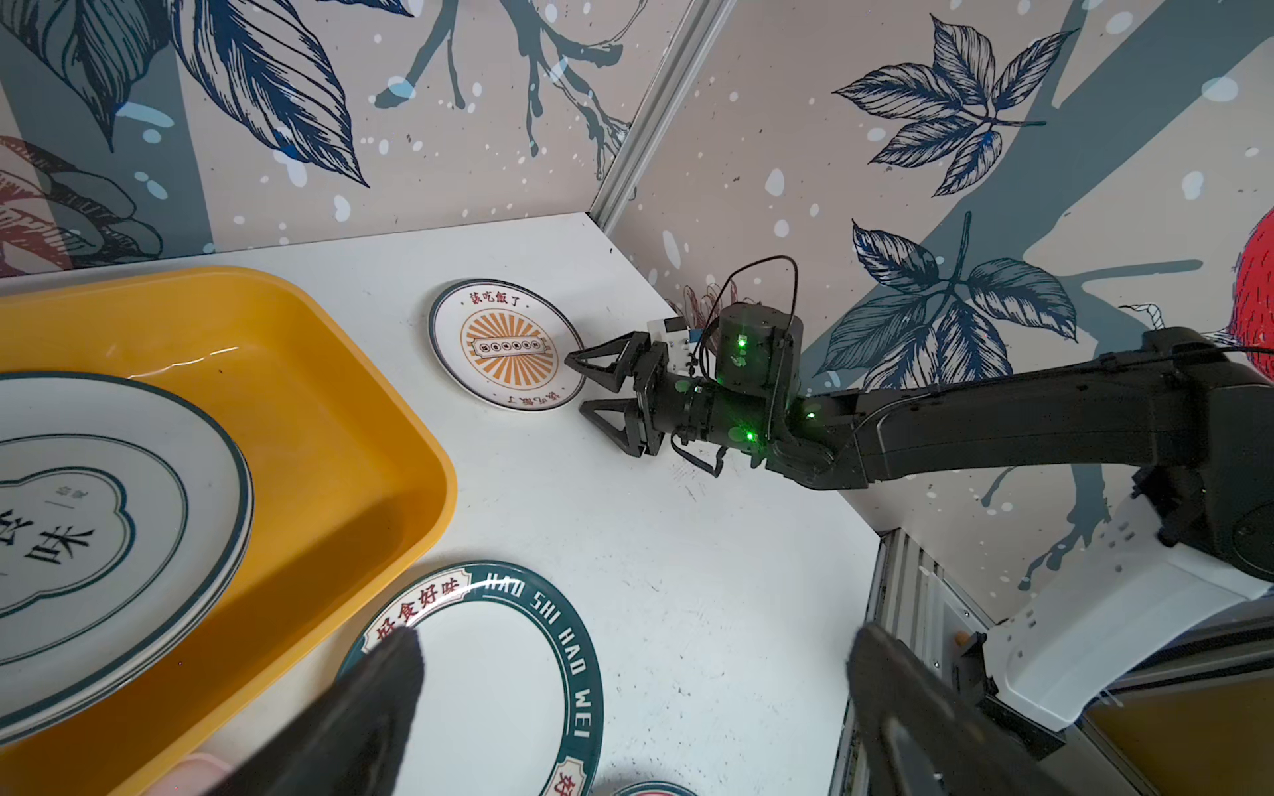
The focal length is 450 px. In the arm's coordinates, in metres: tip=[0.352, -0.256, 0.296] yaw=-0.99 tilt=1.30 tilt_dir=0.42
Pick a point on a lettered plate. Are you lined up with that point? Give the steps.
Lettered plate: at (506, 725)
Spot straight below the gripper: below the picture
Gap right in the picture ≈ 0.055 m
Gap up in the picture ≈ 0.038 m
Picture right, in the arm's axes = (cos(yaw), sin(yaw)) = (cos(-0.99), sin(-0.99)) = (0.549, -0.836)
Picture up, in the arm's axes = (-sin(yaw), cos(yaw)) = (0.836, 0.549)
Move = gap right · picture right + gap up · picture up = 0.055 · (0.549, -0.836) + 0.038 · (0.836, 0.549) = (0.062, -0.025) m
Goal = tip + move = (0.352, -0.256) + (0.062, -0.025) = (0.414, -0.281) m
Distance to move = √(0.062² + (-0.025)²) = 0.067 m
Lined up (within 0.02 m)? 0.067 ≥ 0.02, so no
